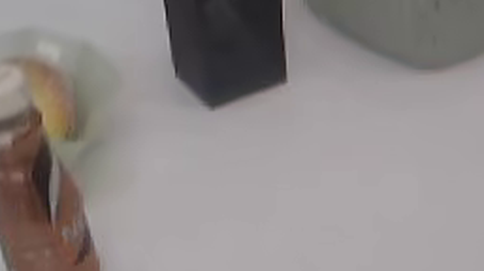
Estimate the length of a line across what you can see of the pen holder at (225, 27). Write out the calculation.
True size ~ 9.4 cm
Edge pixels: (169, 28), (281, 10)
Size in pixels = sqrt((281 - 169)**2 + (28 - 10)**2) = 113 px
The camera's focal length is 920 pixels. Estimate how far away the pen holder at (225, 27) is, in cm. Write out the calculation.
Depth = focal length * true size / size in pixels = 920 * 9.4 / 113 = 76.5 cm
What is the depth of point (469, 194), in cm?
62.6
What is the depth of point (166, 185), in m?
0.674
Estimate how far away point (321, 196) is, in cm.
64.4
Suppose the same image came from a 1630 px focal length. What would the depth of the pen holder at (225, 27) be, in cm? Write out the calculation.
Depth = focal length * true size / size in pixels = 1630 * 9.4 / 113 = 135.6 cm
